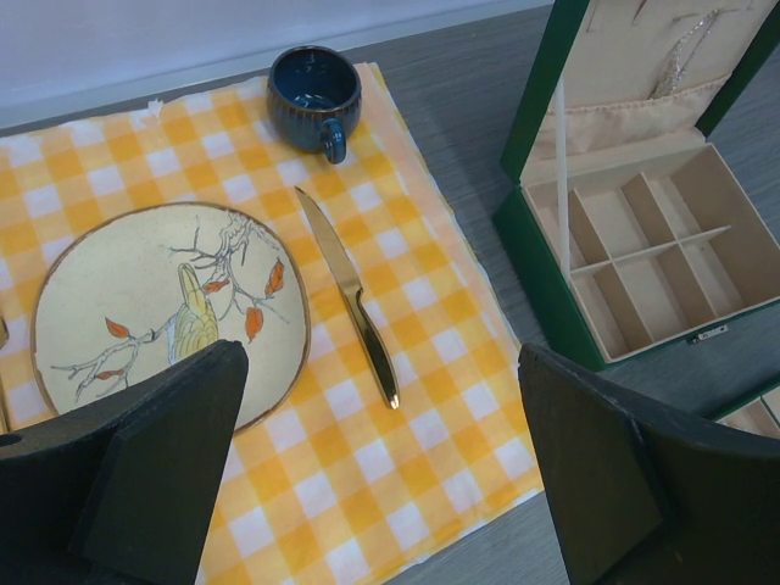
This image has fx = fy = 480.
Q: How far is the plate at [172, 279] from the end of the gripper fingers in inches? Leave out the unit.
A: 11.3
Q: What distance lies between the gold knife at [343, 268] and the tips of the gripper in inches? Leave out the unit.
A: 10.7
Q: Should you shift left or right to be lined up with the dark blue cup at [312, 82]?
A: left
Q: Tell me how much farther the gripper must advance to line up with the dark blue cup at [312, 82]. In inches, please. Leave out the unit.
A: 14.1
